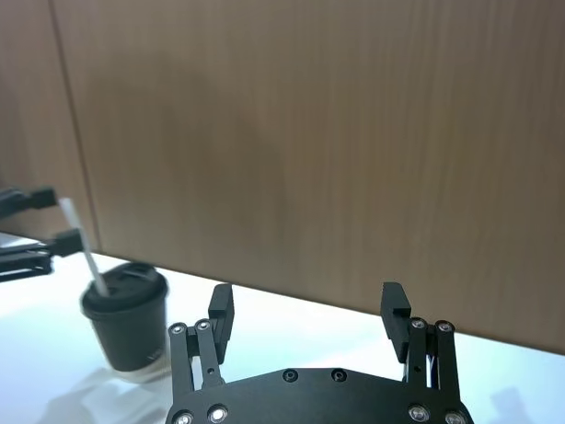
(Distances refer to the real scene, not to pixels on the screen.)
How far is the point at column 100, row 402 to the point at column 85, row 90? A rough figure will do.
41 cm
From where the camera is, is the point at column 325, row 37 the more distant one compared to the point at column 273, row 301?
Nope
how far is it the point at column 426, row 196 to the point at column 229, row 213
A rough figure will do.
26 cm
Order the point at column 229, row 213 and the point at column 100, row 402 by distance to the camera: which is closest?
The point at column 100, row 402
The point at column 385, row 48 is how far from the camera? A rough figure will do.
35 cm
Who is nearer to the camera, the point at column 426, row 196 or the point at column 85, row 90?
The point at column 426, row 196
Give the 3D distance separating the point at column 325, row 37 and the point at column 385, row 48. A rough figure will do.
6 cm
